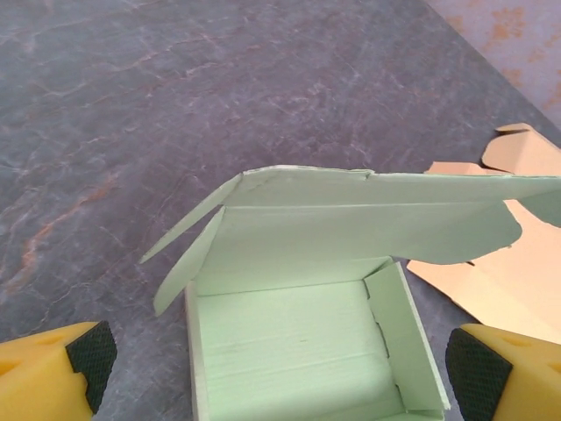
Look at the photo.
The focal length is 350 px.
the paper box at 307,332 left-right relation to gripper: Right.
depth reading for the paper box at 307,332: 25.2 centimetres.
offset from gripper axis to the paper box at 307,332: Right 2.0 centimetres, then down 11.8 centimetres.
